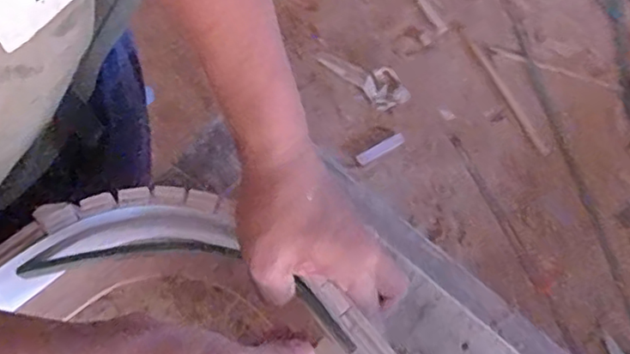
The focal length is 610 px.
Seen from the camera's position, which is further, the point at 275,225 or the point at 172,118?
the point at 172,118

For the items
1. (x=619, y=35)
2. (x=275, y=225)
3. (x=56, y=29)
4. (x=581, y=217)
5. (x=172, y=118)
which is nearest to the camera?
(x=56, y=29)

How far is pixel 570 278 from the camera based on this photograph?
51.83 inches

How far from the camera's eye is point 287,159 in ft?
1.222

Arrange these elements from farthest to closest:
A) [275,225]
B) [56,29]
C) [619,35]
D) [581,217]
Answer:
[619,35] → [581,217] → [275,225] → [56,29]

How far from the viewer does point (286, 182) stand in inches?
14.61

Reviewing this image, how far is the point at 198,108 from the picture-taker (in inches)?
21.10

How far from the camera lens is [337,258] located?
380 mm

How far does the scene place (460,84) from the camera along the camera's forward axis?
4.830 feet

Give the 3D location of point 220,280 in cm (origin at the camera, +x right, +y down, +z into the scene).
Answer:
(-7.7, 8.2, 49.2)

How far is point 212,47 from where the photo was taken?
0.361 metres

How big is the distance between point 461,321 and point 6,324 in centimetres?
33.2

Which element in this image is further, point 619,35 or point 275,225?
point 619,35

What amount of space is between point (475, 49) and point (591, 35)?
288mm

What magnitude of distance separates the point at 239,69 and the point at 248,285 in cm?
20.1

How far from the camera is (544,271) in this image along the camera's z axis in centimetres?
132.9

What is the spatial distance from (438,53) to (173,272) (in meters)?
1.162

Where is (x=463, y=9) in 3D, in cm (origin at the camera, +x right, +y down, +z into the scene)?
(37.7, -43.1, 154.6)

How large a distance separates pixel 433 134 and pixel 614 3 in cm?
58.3

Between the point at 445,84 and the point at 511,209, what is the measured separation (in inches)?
13.01

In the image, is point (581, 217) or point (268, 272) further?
point (581, 217)

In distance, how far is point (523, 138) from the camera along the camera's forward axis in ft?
4.701

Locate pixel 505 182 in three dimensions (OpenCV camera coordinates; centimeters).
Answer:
(42.4, 0.8, 139.6)
